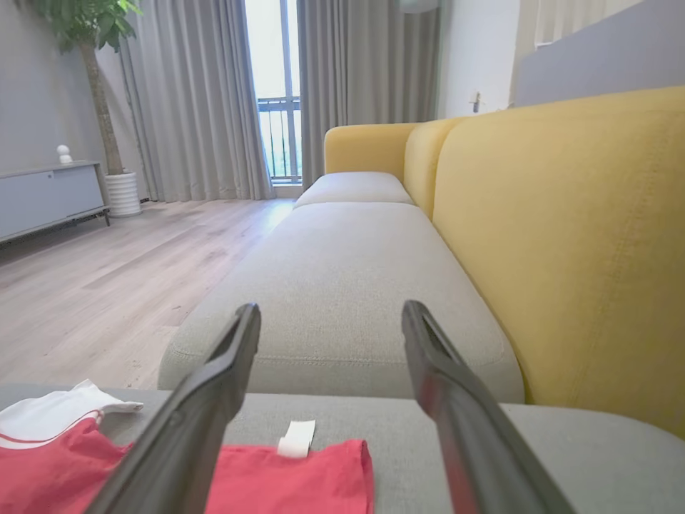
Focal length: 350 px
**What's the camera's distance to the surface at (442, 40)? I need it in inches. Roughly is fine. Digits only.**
118

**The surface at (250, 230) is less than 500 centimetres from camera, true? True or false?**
True

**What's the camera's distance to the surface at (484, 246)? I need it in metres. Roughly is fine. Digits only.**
0.76

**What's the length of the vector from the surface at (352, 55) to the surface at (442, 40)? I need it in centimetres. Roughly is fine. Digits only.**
76

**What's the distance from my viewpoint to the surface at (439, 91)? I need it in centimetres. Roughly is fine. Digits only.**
312

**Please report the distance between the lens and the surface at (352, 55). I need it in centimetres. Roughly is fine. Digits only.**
322

